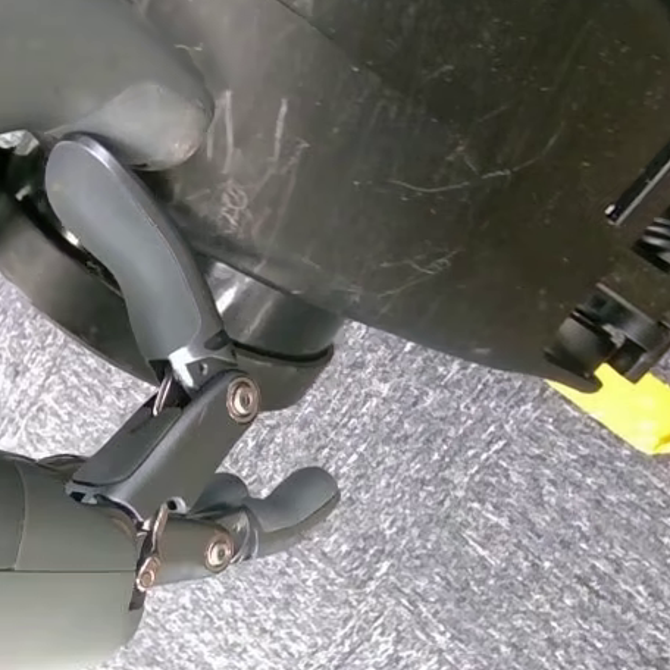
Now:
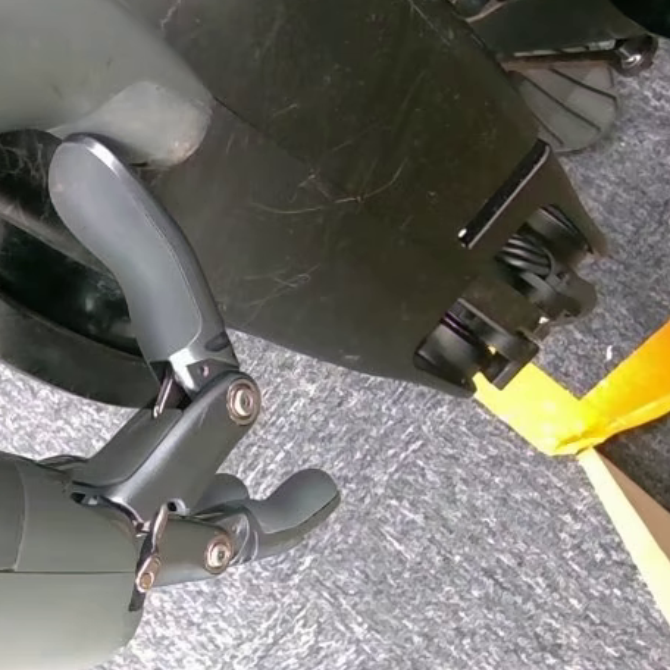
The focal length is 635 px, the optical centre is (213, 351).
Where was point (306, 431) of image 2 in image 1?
[380, 432]
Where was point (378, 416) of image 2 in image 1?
[456, 415]
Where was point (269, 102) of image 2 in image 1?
[422, 63]
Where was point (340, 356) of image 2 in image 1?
[469, 349]
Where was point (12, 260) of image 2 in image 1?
hidden
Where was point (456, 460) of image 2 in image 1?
[542, 460]
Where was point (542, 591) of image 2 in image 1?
[644, 600]
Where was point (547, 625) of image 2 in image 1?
[651, 637]
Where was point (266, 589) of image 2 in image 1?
[341, 596]
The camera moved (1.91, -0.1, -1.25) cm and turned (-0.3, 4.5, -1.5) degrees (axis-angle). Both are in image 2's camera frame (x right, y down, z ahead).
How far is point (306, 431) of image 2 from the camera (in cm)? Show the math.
In image 1: (380, 432)
Lens distortion: small
Without the rotation = (380, 432) rotated by (0.3, -4.5, 1.5) degrees = (325, 431)
Disparity in x = 325 - 306 = 19 px
Pixels from centre = 325 - 213 = 112 px
Depth = (focal length × move right - pixels from centre × move ahead) / disparity = (635 × 1.91 - 112 × (-1.25)) / 19 = (1212.85 - (-140)) / 19 = 1352.85 / 19 = 71.2 cm
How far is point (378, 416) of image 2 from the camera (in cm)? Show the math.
In image 1: (456, 415)
Lens distortion: small
Without the rotation = (456, 415) rotated by (0.3, -4.5, 1.5) degrees = (399, 416)
Disparity in x = 399 - 378 = 21 px
Pixels from centre = 399 - 213 = 186 px
Depth = (focal length × move right - pixels from centre × move ahead) / disparity = (635 × 1.91 - 186 × (-1.25)) / 21 = (1212.85 - (-232.5)) / 21 = 1445.35 / 21 = 68.8 cm
